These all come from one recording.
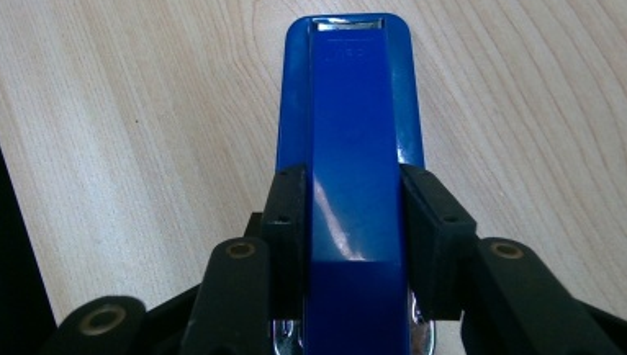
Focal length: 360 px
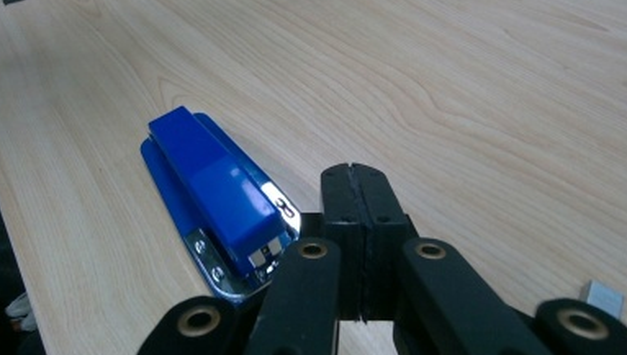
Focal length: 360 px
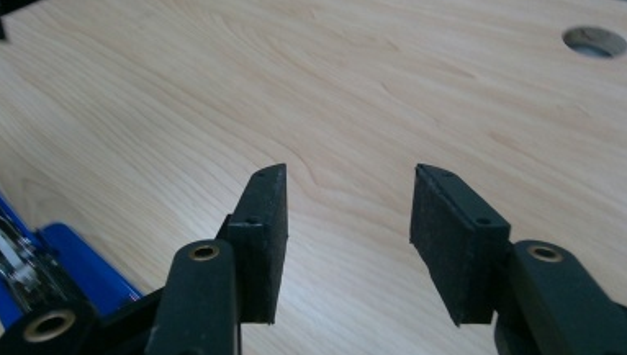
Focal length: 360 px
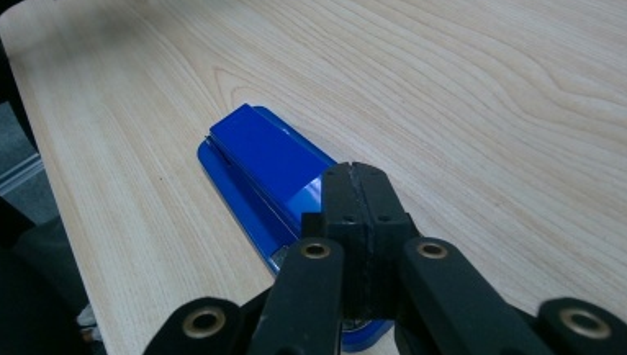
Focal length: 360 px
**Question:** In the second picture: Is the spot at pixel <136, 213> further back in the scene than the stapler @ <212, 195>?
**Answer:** yep

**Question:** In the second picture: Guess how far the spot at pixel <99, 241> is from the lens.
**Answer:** Maybe 19.9 cm.

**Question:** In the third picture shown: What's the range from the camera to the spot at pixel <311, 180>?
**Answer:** Depth: 23.5 cm.

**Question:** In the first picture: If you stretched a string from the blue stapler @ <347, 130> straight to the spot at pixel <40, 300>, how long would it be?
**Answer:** It comes to 20.8 cm.

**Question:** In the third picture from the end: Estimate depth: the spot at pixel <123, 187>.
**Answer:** The depth is 22.0 cm.

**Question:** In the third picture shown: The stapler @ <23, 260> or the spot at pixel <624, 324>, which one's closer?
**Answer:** the spot at pixel <624, 324>

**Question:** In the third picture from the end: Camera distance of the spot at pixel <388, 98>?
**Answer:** Around 24.4 cm.

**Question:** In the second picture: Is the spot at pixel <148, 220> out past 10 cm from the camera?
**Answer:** yep

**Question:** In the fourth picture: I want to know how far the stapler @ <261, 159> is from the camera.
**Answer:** Estimated at 17.0 cm.

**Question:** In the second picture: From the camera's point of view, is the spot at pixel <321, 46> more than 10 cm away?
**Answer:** yep

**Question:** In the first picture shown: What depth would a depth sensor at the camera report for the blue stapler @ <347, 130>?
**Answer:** Approximately 9.2 cm.

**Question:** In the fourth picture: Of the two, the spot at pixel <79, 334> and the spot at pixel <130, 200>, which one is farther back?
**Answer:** Looks like the spot at pixel <79, 334>.

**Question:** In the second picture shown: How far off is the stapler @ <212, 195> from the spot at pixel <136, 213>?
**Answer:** It's about 9.1 cm.

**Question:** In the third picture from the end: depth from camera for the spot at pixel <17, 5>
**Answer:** Somewhere near 37.8 cm.

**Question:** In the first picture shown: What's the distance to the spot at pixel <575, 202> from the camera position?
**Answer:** It's about 13.0 cm away.

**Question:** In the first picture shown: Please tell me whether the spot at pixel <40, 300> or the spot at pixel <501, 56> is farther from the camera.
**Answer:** The spot at pixel <40, 300> is the farther one.

